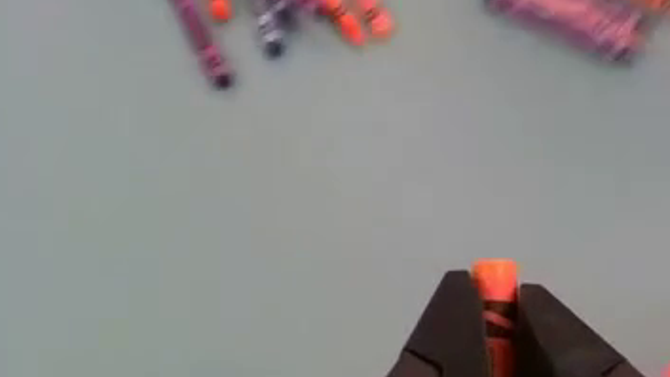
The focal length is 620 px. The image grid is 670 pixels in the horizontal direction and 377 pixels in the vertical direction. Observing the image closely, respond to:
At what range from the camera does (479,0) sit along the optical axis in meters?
0.33

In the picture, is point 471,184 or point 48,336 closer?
point 48,336

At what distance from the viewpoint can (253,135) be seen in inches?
11.01

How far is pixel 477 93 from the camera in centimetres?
29.8

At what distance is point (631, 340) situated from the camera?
230 millimetres

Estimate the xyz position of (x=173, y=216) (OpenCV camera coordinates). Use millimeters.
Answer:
(-62, 12, 258)

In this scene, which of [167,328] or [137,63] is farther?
[137,63]

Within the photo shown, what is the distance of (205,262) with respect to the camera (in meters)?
0.25

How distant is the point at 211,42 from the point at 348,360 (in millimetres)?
161

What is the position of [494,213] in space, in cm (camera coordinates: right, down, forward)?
(7.0, 1.1, 26.4)

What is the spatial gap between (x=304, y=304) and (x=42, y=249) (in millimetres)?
99

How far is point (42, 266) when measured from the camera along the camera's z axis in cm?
24.5

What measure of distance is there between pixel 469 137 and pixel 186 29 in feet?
0.47

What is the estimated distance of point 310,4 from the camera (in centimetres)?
31.9

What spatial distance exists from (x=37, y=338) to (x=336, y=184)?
0.12 meters

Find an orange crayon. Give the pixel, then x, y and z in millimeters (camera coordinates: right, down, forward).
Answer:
(494, 277), at (27, 15, 101)

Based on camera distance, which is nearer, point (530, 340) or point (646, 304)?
point (530, 340)

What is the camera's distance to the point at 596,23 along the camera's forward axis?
1.049 feet
